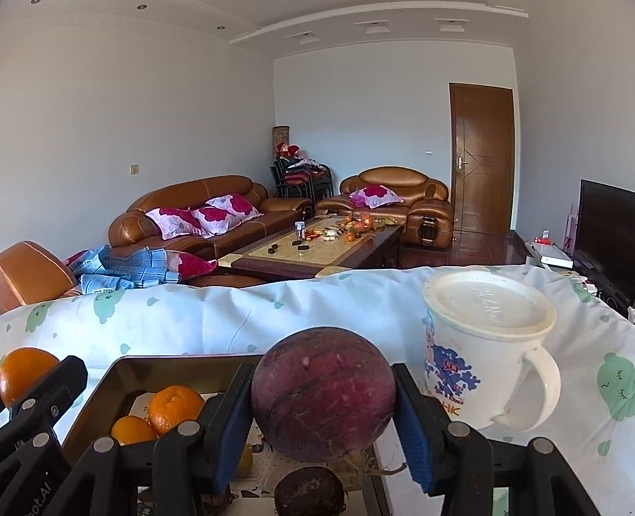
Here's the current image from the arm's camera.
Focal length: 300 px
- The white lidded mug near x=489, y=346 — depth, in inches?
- 5.8in.
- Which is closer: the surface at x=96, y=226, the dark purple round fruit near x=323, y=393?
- The dark purple round fruit near x=323, y=393.
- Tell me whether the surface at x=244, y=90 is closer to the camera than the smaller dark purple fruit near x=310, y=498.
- No.
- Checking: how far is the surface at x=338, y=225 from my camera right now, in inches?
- 81.5in.
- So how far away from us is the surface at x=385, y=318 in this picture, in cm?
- 27.3cm.
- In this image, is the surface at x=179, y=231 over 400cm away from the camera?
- No.
